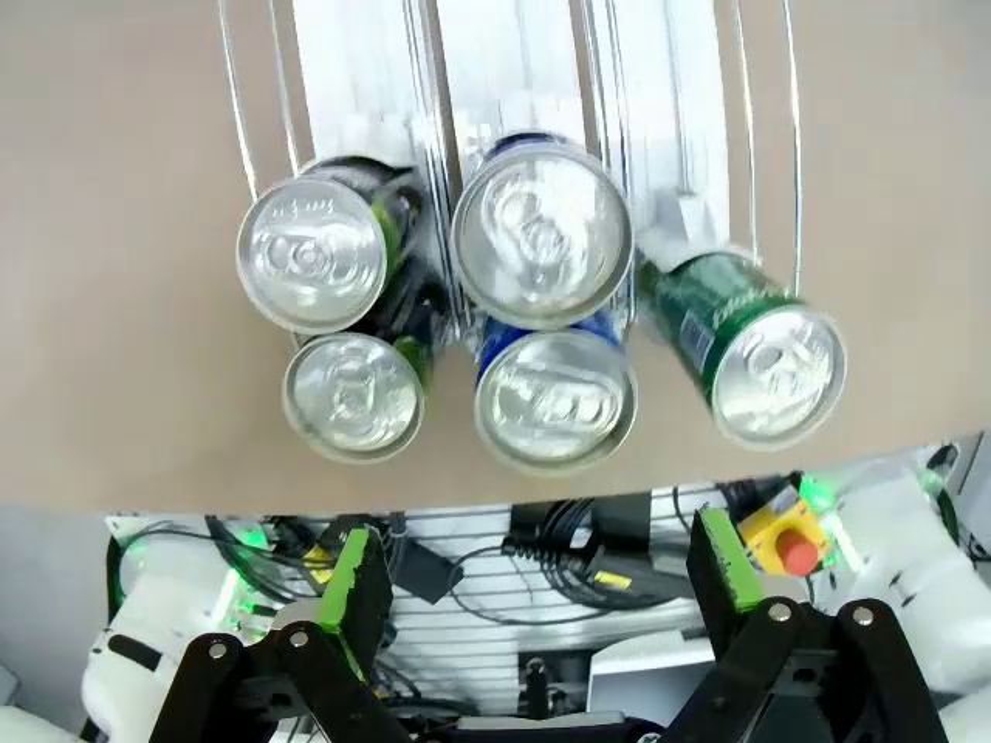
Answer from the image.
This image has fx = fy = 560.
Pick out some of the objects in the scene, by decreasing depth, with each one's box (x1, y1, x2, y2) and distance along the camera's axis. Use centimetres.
- green soda can: [283, 257, 449, 463]; 19.5 cm
- blue soda can: [474, 313, 638, 475]; 17.5 cm
- green soda can: [235, 155, 427, 336]; 17.3 cm
- green soda can: [636, 252, 847, 450]; 16.9 cm
- blue soda can: [451, 132, 633, 330]; 15.3 cm

